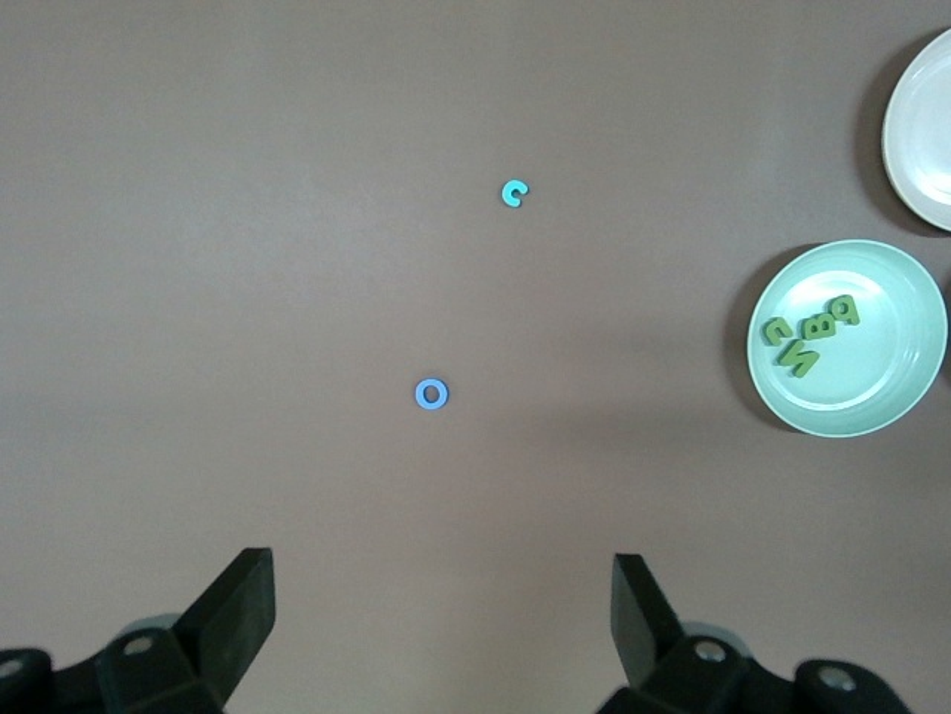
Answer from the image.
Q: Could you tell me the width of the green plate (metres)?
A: The green plate: about 0.197 meters.
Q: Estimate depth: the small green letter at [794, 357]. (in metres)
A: Somewhere near 0.585 meters.
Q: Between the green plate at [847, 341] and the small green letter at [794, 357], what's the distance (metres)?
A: Looks like 0.060 meters.
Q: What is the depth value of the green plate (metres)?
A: Maybe 0.588 meters.
